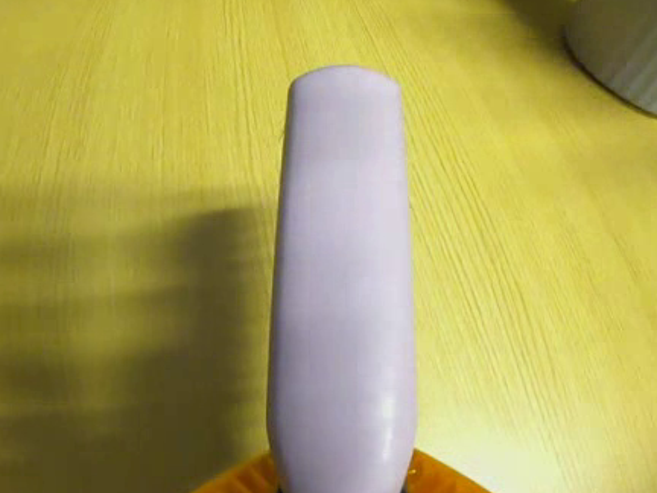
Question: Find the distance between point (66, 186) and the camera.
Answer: ~28.2 centimetres

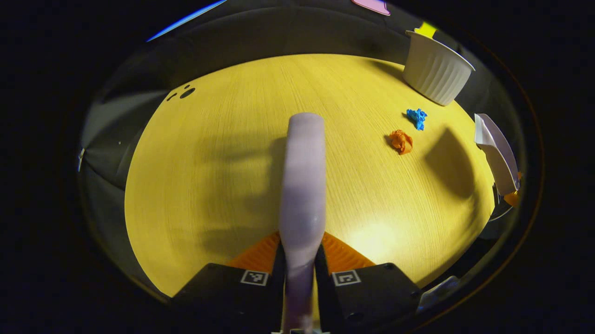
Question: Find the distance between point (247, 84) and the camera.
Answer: ~22.9 centimetres

